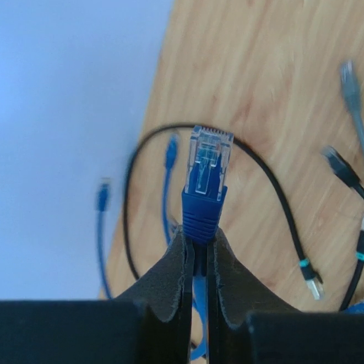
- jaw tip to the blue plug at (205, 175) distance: 4.6 cm
